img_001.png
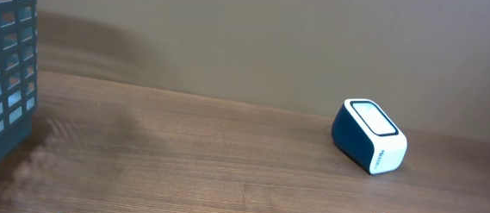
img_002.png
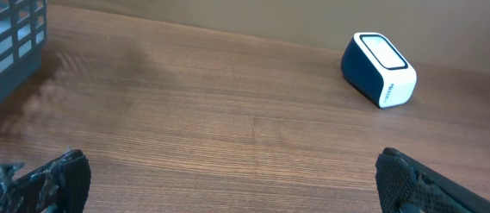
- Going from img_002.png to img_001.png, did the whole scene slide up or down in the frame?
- down
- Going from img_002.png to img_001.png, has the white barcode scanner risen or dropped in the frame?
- dropped
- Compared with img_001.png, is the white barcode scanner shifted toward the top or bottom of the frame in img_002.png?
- top
